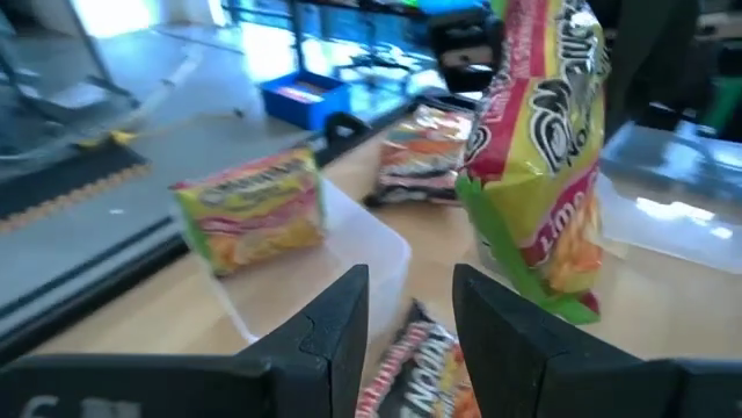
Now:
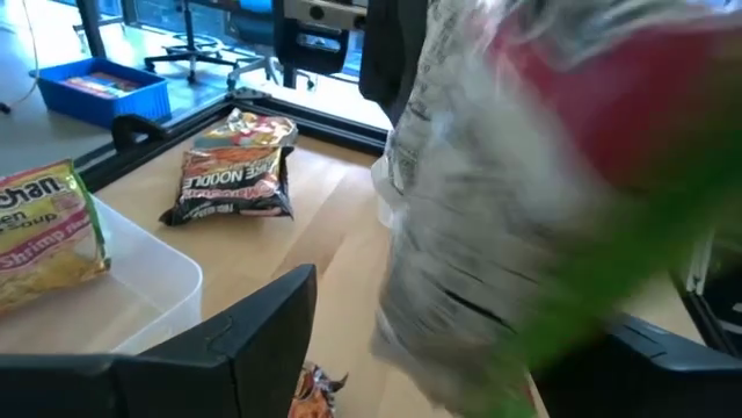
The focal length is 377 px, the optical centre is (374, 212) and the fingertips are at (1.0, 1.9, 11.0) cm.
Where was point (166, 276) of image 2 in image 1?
[372, 249]
